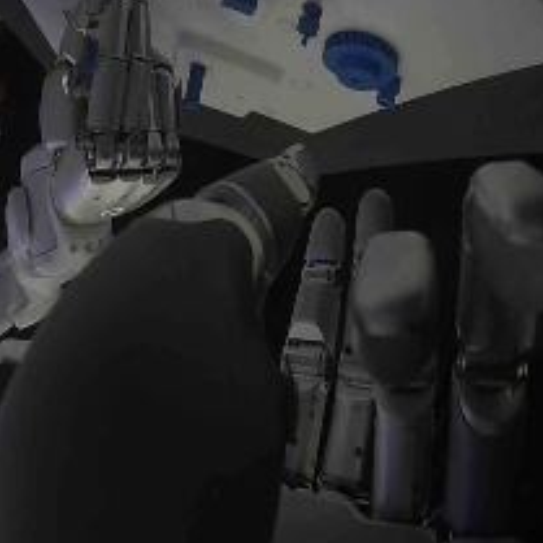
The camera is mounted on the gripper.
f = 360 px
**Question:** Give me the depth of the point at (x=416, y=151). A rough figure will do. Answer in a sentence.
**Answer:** The camera is separated from the point at (x=416, y=151) by 18 inches.

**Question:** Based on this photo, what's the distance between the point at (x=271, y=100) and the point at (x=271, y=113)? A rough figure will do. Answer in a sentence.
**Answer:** As the crow flies, the point at (x=271, y=100) to the point at (x=271, y=113) is 2 inches.

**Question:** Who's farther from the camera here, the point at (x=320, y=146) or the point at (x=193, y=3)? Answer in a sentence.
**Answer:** Seen from the camera, of the point at (x=320, y=146) and the point at (x=193, y=3) the further one is the point at (x=320, y=146).

